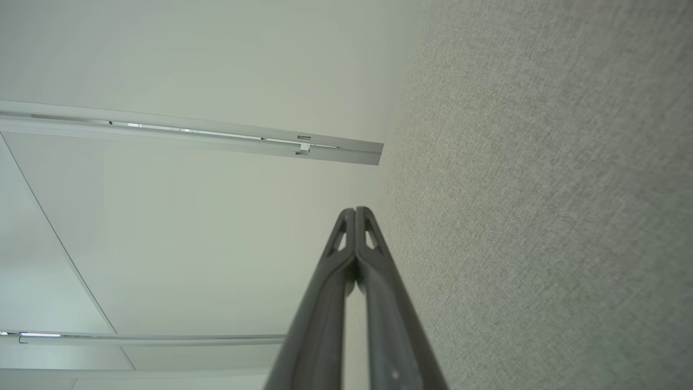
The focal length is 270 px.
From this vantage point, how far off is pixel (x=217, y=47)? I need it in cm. roughly 57.1 centimetres
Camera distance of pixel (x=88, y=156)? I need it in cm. roughly 66.3 centimetres
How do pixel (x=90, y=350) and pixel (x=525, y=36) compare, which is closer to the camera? pixel (x=525, y=36)
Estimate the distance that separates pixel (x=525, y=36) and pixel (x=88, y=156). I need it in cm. roughly 92.3 centimetres
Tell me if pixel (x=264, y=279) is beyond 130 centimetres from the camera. no
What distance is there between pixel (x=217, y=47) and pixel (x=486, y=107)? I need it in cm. roughly 60.0 centimetres
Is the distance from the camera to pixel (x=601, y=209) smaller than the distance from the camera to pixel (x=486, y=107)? yes
